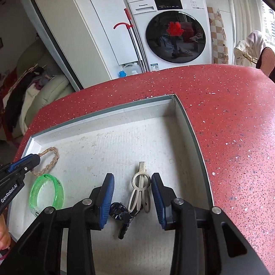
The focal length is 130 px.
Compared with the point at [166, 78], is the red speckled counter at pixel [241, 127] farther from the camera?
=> No.
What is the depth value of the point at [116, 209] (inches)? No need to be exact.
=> 4 inches, roughly.
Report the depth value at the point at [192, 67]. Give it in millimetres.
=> Looks like 262 millimetres.
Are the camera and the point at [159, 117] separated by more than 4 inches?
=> Yes.
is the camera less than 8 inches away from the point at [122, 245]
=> Yes.
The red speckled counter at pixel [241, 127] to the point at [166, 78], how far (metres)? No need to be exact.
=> It's about 0.18 metres.
